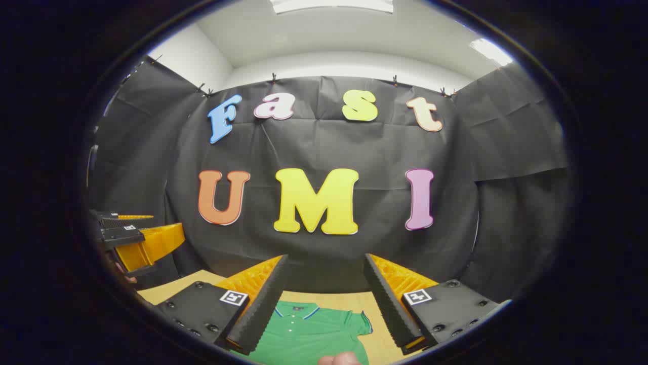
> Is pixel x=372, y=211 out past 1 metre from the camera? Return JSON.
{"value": false}
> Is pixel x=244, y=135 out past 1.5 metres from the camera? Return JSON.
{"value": false}
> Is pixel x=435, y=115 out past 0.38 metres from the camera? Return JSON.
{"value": true}
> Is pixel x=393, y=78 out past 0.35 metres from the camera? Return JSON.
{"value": true}
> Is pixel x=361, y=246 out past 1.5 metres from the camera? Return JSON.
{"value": false}
